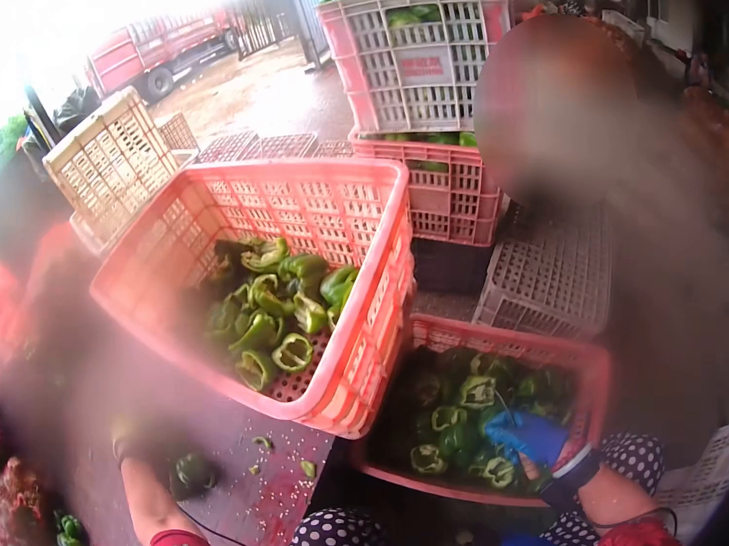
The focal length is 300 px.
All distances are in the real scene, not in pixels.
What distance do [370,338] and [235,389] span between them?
0.17 metres

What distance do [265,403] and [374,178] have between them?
33.2 cm

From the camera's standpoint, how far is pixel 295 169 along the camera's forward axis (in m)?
0.46

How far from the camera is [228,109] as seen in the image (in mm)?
2479

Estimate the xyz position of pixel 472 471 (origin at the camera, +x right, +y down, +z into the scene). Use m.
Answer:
(0.236, 0.424, 0.502)

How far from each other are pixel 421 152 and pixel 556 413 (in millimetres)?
677

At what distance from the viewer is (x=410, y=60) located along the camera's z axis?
0.42 m

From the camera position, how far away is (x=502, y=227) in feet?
2.50

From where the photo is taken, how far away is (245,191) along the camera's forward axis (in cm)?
54.2

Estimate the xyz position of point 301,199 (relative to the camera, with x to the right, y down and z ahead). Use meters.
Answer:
(-0.111, -0.130, 0.511)

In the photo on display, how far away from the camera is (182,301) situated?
23.13 inches

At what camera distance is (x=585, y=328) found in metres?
0.56

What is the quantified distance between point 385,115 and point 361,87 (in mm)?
74

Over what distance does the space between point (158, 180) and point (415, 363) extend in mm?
797

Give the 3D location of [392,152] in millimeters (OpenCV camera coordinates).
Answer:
(60, -246, 579)

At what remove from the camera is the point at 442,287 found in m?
1.02

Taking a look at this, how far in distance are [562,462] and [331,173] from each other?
553 millimetres

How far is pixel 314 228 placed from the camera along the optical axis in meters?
0.57
